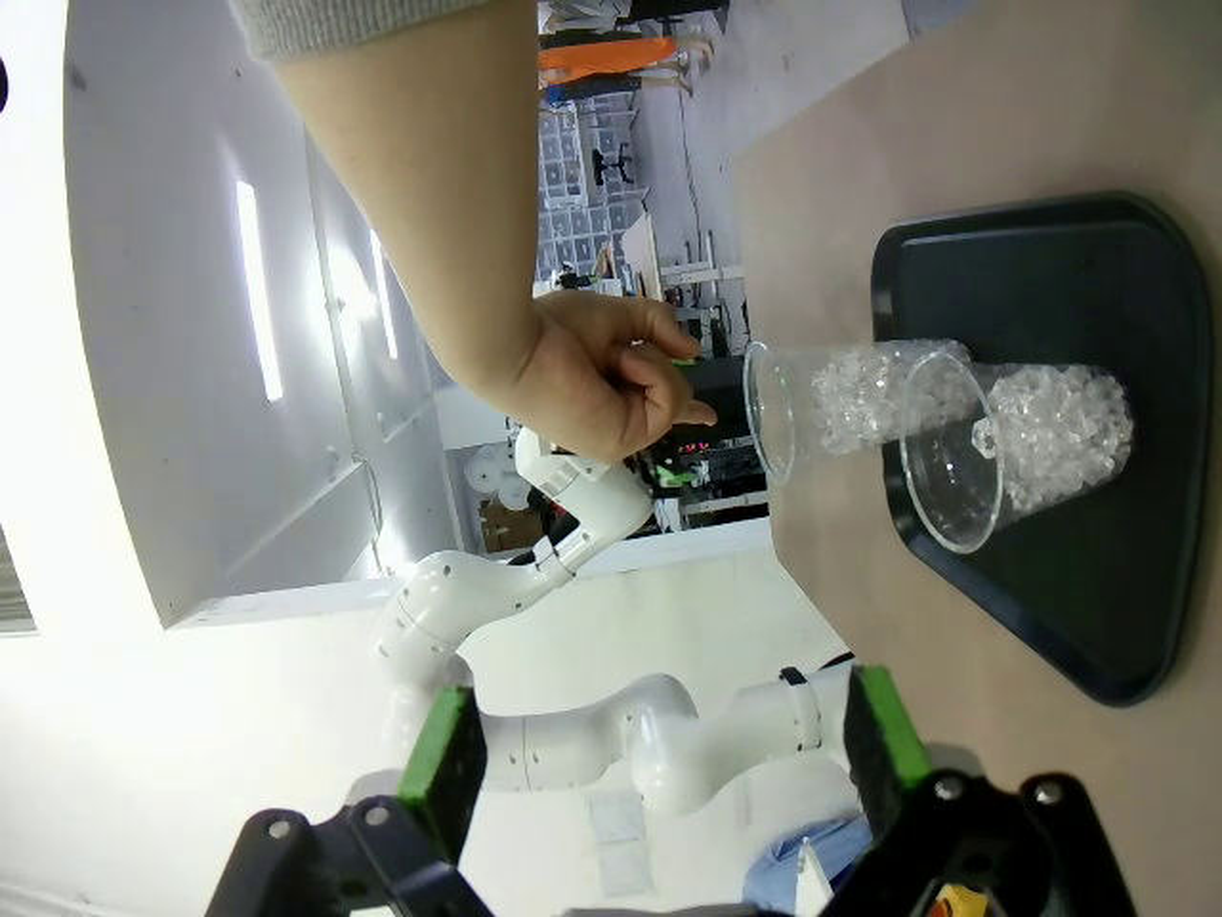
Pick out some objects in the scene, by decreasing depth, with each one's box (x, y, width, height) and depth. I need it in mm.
1. blue cloth: [743, 818, 130, 95], 2131 mm
2. black tray: [873, 193, 339, 512], 314 mm
3. clear plastic cup: [899, 353, 235, 201], 256 mm

